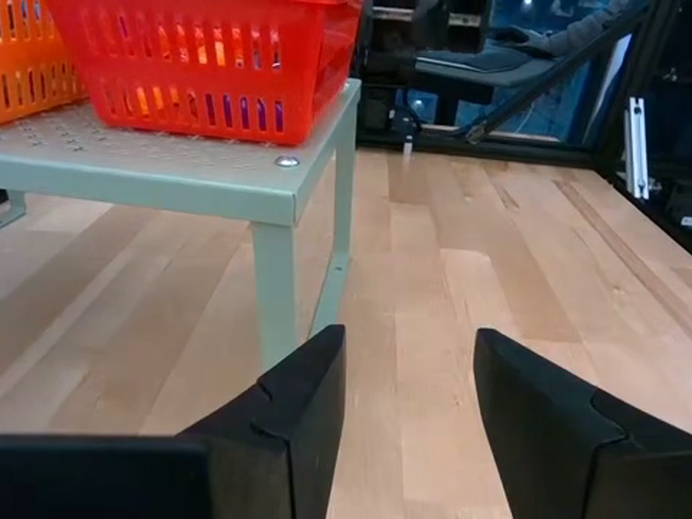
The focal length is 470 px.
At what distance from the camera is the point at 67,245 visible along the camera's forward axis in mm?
434

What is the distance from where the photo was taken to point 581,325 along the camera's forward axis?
0.379 m

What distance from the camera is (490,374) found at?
9.2 cm

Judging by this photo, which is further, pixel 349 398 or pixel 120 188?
pixel 349 398

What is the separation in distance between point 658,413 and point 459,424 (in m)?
0.141

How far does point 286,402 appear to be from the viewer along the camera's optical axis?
2.70 inches

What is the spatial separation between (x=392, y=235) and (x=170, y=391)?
0.287 m

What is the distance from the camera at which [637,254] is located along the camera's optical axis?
51.8 centimetres

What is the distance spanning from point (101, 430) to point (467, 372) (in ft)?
0.760

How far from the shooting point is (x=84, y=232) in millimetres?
456

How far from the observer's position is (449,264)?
462mm

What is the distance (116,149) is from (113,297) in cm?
22.4

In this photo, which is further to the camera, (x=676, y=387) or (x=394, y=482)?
(x=676, y=387)

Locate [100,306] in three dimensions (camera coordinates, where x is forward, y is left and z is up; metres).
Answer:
(0.365, 0.189, -0.036)

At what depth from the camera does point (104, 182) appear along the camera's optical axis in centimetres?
16.7

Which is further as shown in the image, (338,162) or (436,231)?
(436,231)

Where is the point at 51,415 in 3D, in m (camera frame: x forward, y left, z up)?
(0.272, 0.170, -0.090)

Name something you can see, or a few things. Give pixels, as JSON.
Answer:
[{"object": "red mesh basket", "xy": [208, 65]}]
